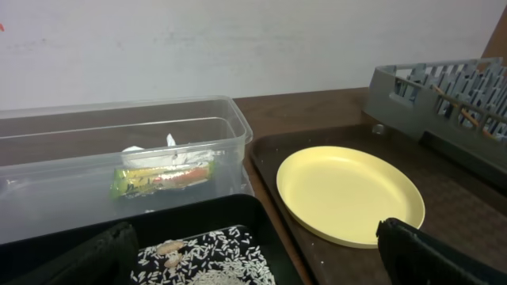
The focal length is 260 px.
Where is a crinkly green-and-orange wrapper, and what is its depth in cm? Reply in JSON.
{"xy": [138, 181], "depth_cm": 25.8}
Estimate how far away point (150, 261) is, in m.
0.25
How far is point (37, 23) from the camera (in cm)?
43.6
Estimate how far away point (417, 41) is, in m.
0.72
